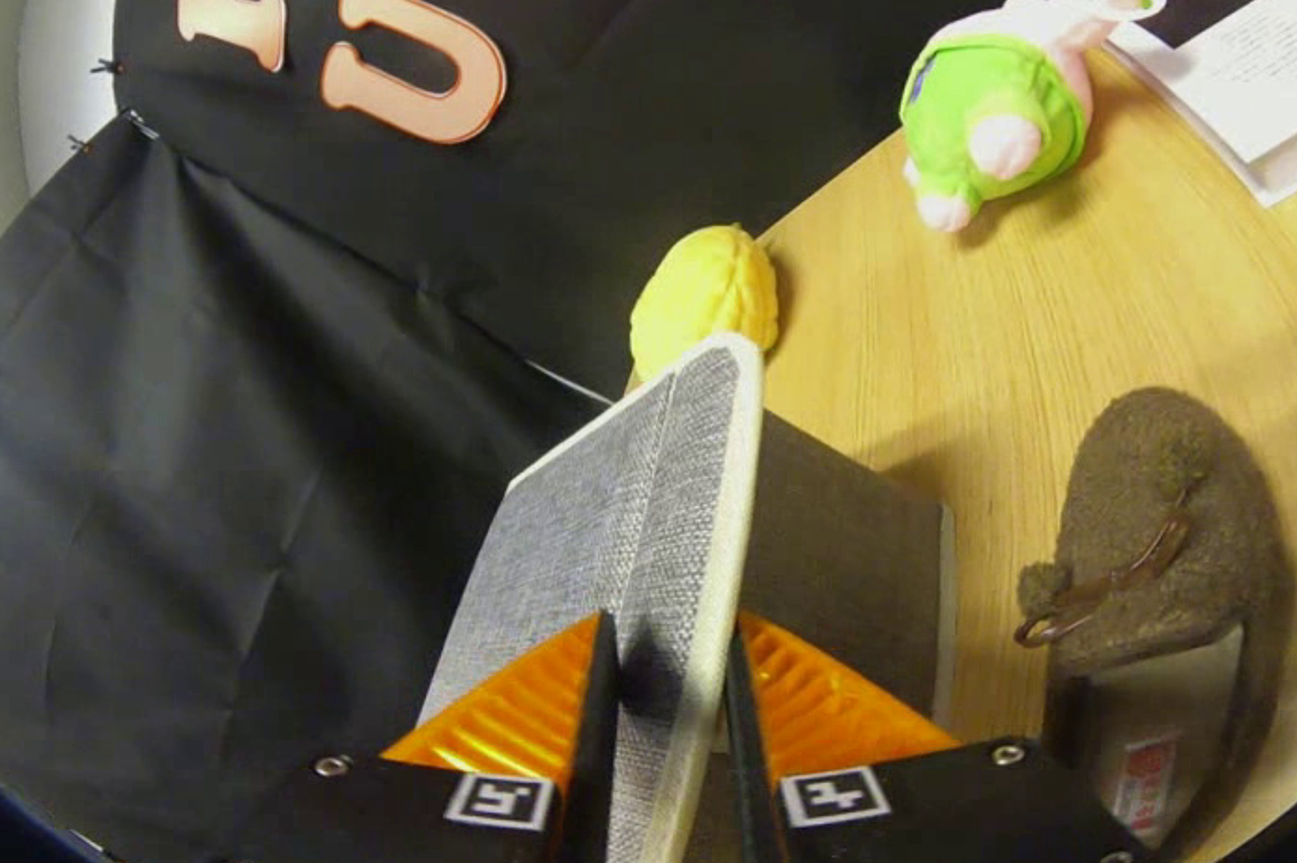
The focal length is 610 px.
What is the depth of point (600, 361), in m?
1.15
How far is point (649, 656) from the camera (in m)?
0.13
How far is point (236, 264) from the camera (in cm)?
93.8
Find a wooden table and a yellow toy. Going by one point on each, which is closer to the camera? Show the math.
Wooden table: pixel (952, 318), depth ≈ 36.3 cm
Yellow toy: pixel (705, 297), depth ≈ 51.0 cm
Depths: 36.3 < 51.0
Closer to the camera: wooden table
